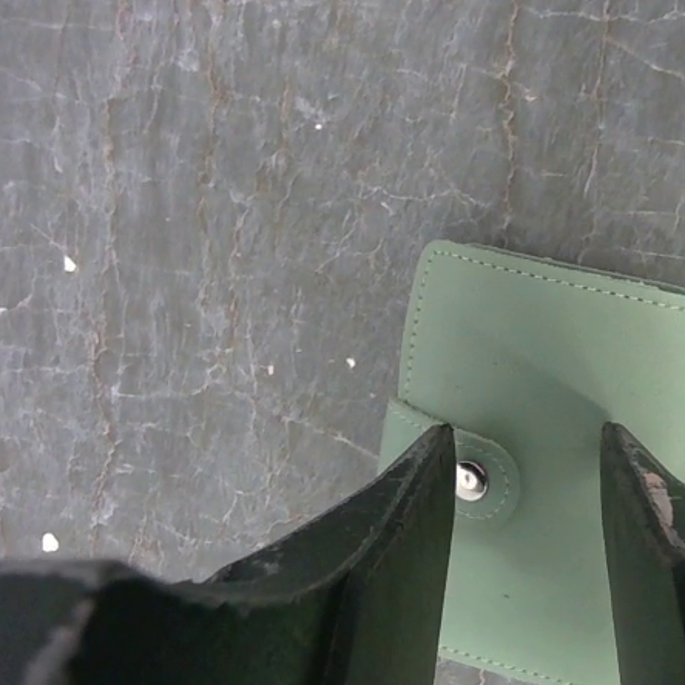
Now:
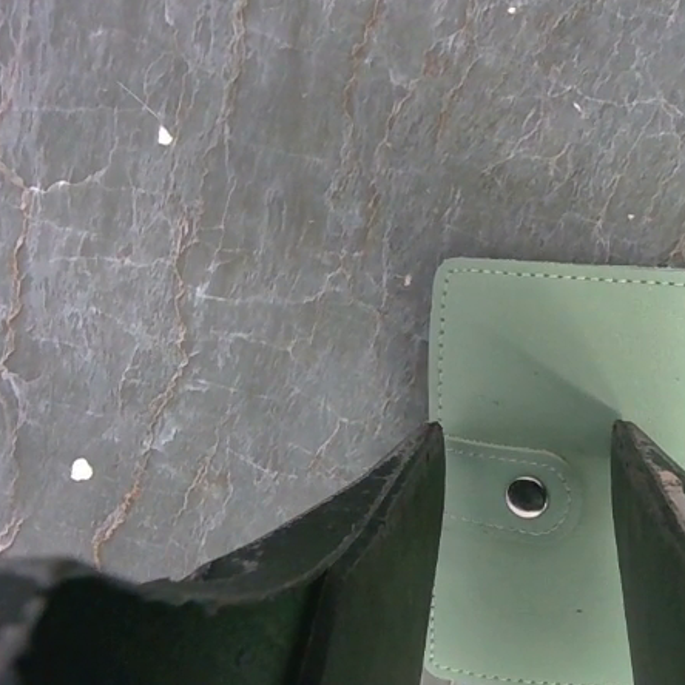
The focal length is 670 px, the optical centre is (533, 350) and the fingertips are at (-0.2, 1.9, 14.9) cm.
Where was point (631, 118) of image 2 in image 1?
[432, 210]
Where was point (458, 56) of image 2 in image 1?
[282, 172]
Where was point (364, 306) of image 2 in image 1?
[240, 394]
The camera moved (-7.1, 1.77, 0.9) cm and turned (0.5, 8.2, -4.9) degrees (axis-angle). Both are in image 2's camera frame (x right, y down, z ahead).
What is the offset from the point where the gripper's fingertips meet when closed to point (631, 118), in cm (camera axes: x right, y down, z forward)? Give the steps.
In image 1: (432, 210)
Lens distortion: small
With the camera's turn undone = (432, 210) rotated by (-0.5, -8.2, 4.9) degrees = (344, 199)
Shift in x = 344 − 631 = -287 px
Pixels from centre = 344 − 533 = -189 px
Depth = (focal length × move right − pixels from centre × move ahead) / shift = (670 × (-7.1) − (-189) × 0.9) / (-287) = (-4757 − (-170.1)) / (-287) = -4586.9 / (-287) = 16.0 cm
Right of the camera = (x − centre x) × depth / focal length = (631 − 533) × 16.0 / 670 = 2.3 cm
Down from the camera = (y − centre y) × depth / focal length = (118 − 350) × 16.0 / 670 = -5.5 cm
From the fingertips = (right, down, depth) − fingertips = (2.3, -5.5, 16.0) − (-0.2, 1.9, 14.9) = (2.5, -7.4, 1.1) cm
Between the fingers? no
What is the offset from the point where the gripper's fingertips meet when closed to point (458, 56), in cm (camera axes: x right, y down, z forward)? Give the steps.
In image 1: (282, 172)
Lens distortion: small
With the camera's turn undone = (282, 172) rotated by (-0.5, -8.2, 4.9) degrees = (184, 140)
Shift in x = 184 − 458 = -274 px
Pixels from centre = 184 − 533 = -349 px
Depth = (focal length × move right − pixels from centre × move ahead) / shift = (670 × (-7.1) − (-349) × 0.9) / (-274) = (-4757 − (-314.1)) / (-274) = -4442.9 / (-274) = 16.2 cm
Right of the camera = (x − centre x) × depth / focal length = (458 − 533) × 16.2 / 670 = -1.8 cm
Down from the camera = (y − centre y) × depth / focal length = (56 − 350) × 16.2 / 670 = -7.1 cm
From the fingertips = (right, down, depth) − fingertips = (-1.8, -7.1, 16.2) − (-0.2, 1.9, 14.9) = (-1.6, -9.0, 1.3) cm
Between the fingers? no
